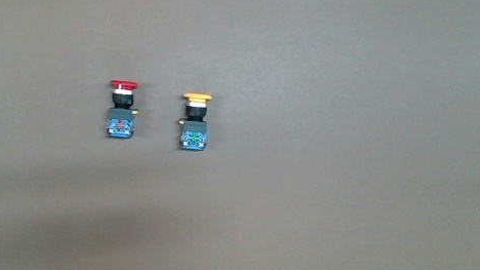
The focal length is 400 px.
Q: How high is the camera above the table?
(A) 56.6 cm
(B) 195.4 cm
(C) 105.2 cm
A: (A)
